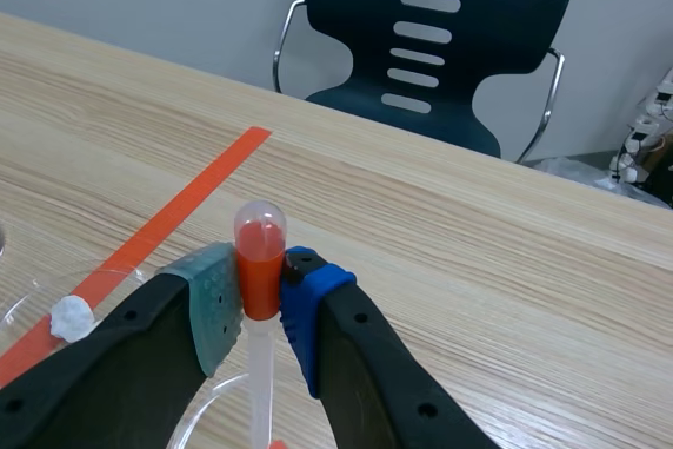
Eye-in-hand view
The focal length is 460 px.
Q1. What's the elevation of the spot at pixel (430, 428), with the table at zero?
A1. 16.5 cm

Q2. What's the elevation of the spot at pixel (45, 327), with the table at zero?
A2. 0.0 cm

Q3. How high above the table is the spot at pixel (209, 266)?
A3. 14.6 cm

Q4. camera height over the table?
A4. 22.0 cm

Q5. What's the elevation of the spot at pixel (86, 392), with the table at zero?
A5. 16.0 cm

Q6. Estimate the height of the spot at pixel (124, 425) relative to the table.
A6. 14.8 cm

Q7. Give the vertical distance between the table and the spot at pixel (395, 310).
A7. 0.0 cm

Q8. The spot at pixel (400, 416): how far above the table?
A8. 16.3 cm

